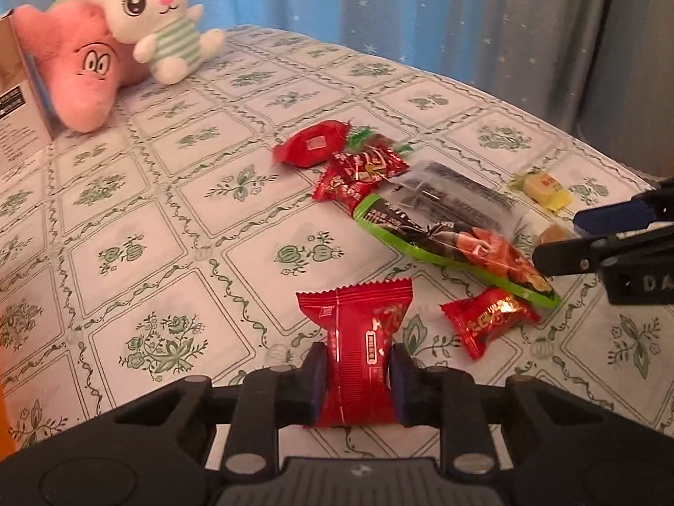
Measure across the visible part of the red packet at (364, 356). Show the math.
True size ~ 5.6 cm
Endpoints: (353, 285), (375, 424)
Size in the image = sqrt((375 - 353)**2 + (424 - 285)**2) = 141 px
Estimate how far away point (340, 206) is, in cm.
25.6
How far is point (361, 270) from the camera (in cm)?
22.0
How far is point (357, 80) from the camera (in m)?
0.382
